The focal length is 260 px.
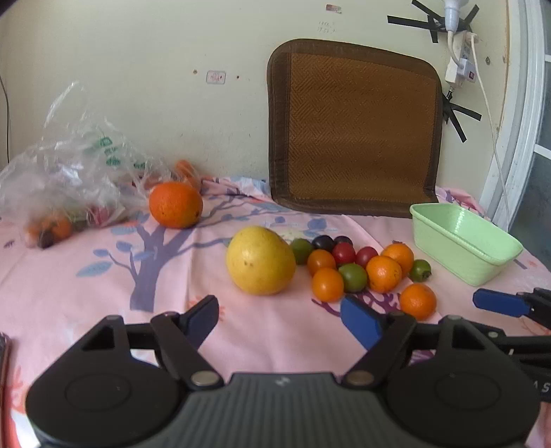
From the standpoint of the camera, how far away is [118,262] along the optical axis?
252 millimetres

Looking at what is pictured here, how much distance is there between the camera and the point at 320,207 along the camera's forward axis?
0.449 metres

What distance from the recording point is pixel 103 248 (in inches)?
10.70

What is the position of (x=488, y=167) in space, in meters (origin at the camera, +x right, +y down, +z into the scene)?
(0.624, -0.179, 0.571)

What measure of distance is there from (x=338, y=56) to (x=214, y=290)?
0.440 m

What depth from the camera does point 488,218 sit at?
553mm

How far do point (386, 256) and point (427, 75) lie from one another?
446 millimetres

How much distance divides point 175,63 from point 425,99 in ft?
1.647

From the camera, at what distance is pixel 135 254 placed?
0.269 metres

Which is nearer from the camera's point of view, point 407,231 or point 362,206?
point 407,231

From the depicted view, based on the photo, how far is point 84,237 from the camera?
285 millimetres

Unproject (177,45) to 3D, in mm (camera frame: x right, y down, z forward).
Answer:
(-176, -321, 367)

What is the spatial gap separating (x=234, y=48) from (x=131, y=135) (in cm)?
24.8

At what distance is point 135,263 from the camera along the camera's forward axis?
256 mm

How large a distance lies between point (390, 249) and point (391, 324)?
7.74 inches

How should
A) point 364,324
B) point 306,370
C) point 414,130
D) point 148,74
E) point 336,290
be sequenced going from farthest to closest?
point 414,130 > point 148,74 > point 336,290 > point 306,370 > point 364,324

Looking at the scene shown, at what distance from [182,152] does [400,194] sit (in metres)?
0.459

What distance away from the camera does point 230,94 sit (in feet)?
1.406

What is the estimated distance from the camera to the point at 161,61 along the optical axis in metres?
0.374

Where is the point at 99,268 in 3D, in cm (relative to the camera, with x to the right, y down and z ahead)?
(-19.3, 4.6, 23.8)

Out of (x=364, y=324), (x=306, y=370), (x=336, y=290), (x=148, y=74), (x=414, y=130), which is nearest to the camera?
(x=364, y=324)

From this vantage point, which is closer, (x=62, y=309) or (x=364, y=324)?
(x=364, y=324)

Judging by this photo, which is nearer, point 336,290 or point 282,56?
point 336,290
